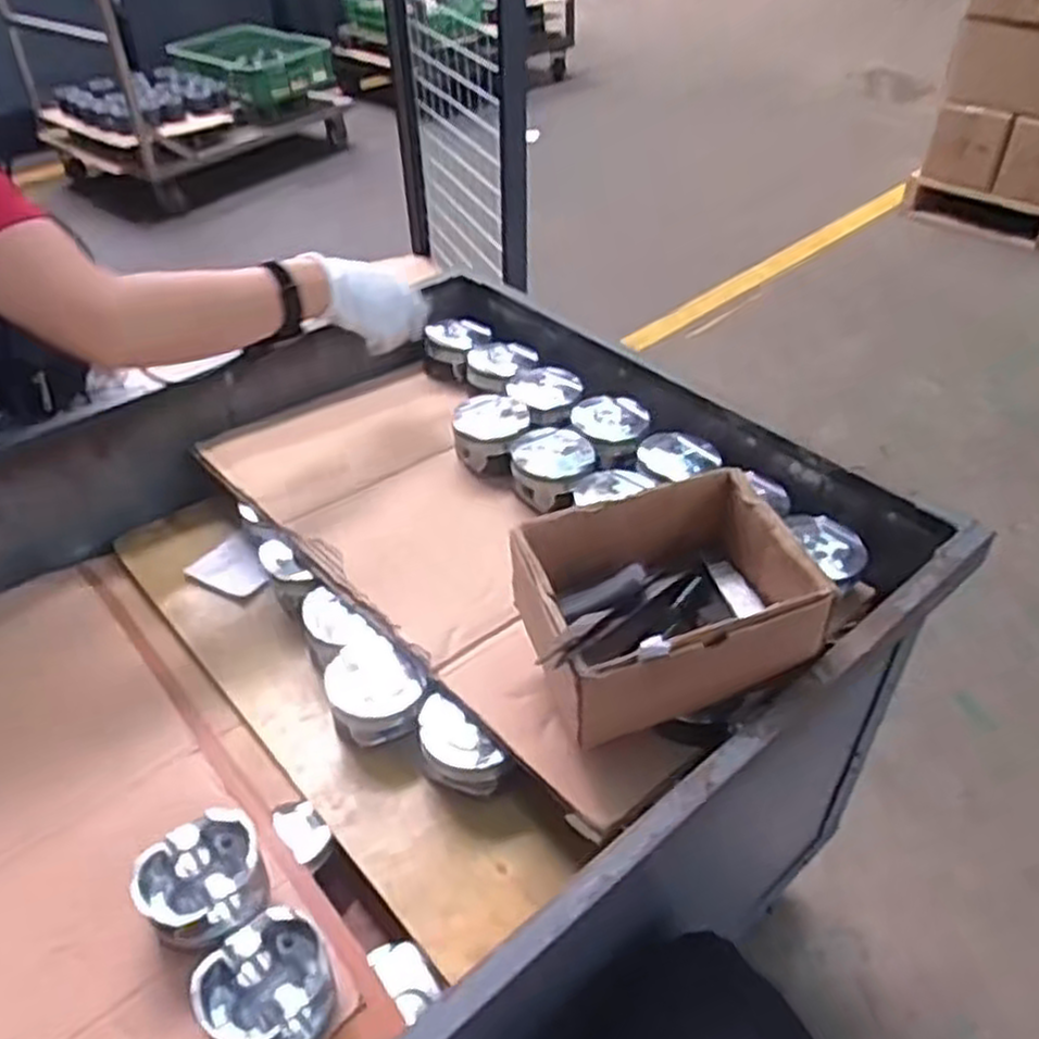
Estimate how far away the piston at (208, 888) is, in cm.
64.1
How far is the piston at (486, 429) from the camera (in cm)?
96.4
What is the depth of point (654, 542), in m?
0.612
